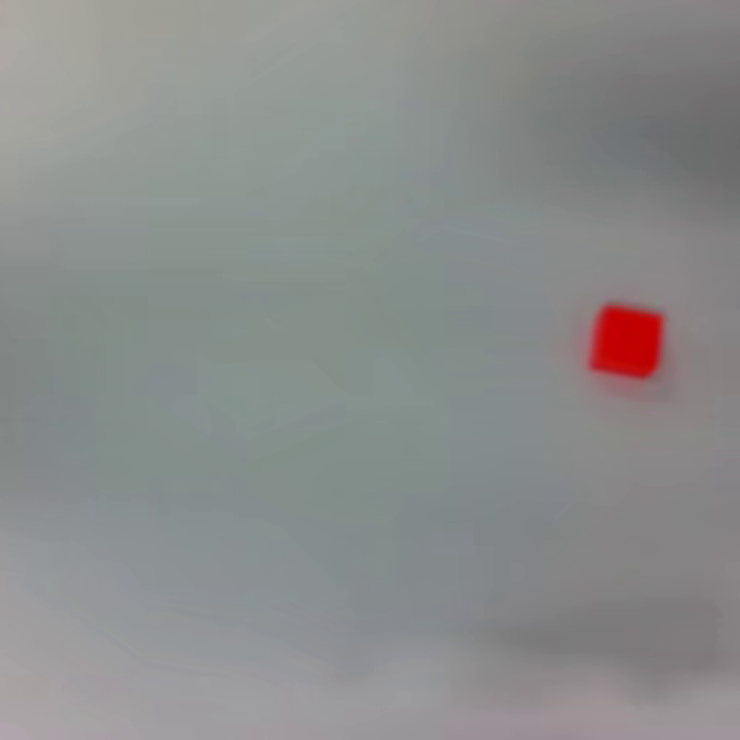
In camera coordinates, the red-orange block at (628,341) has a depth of 0.26 m.
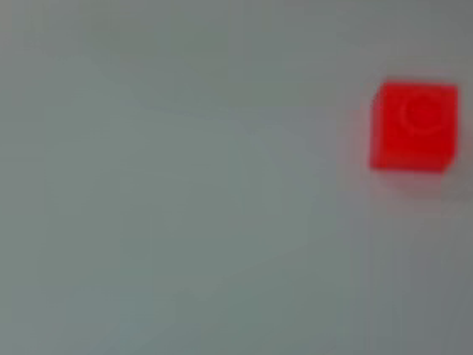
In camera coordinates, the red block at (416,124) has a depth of 0.22 m.
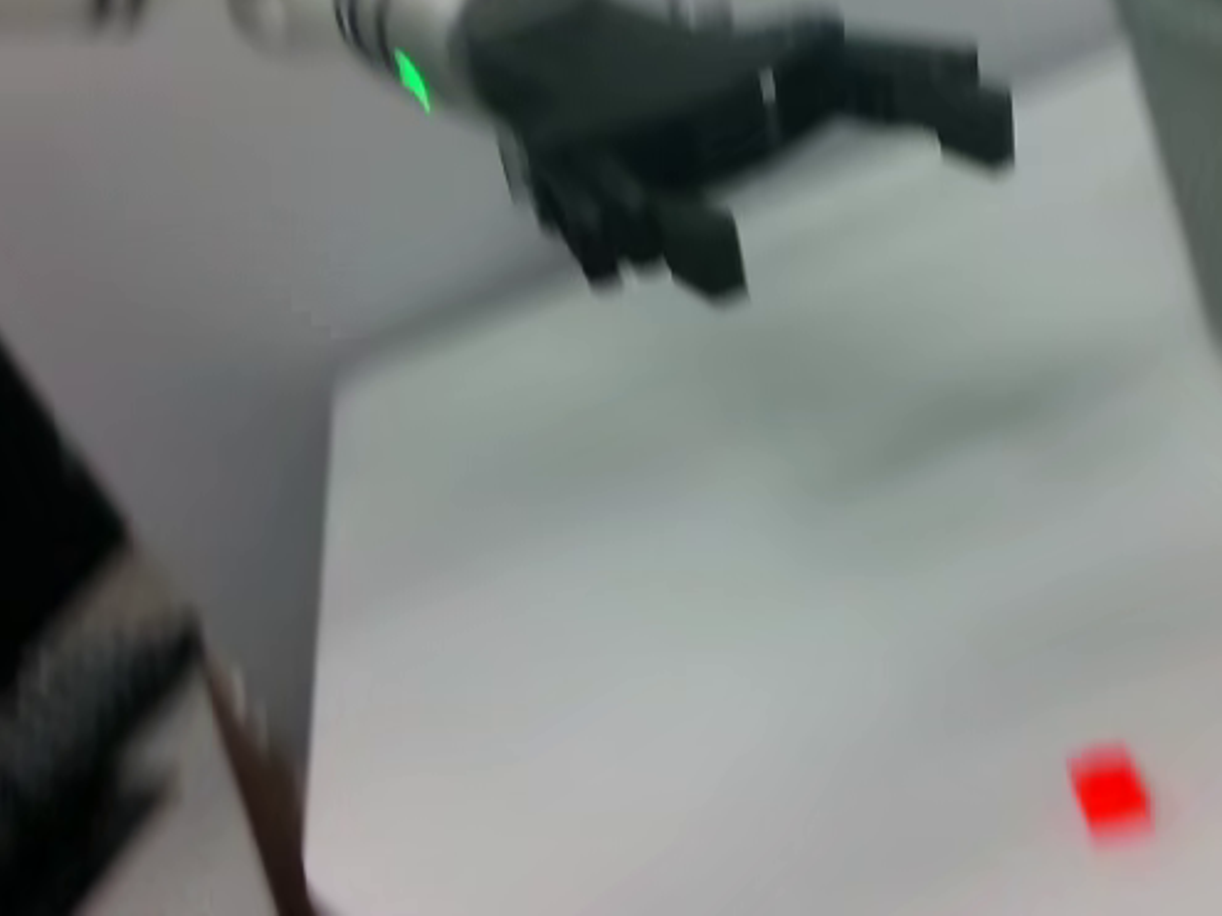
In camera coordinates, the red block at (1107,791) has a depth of 0.38 m.
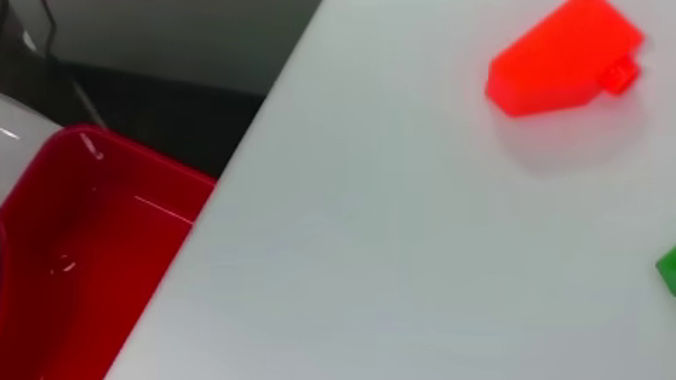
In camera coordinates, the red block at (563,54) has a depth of 0.24 m.
